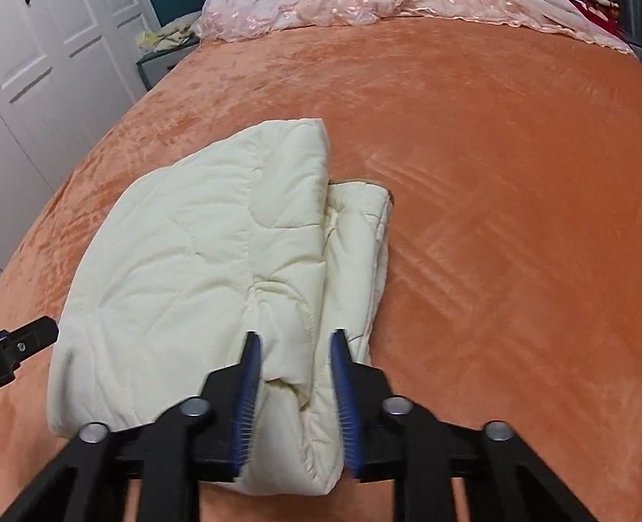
Q1. Need to know if pixel (411, 355) is further from the camera than pixel (111, 45). Reply YES or NO.
A1. NO

Q2. Need the closer of pixel (264, 512) and pixel (358, 435) to the camera.
A2. Pixel (358, 435).

Q3. Need the farther of pixel (241, 222) and pixel (501, 306) from the camera.
A3. Pixel (501, 306), by depth.

Q4. What's the z-distance of pixel (221, 230) from the camera (millimetres)?
A4. 218mm or so.

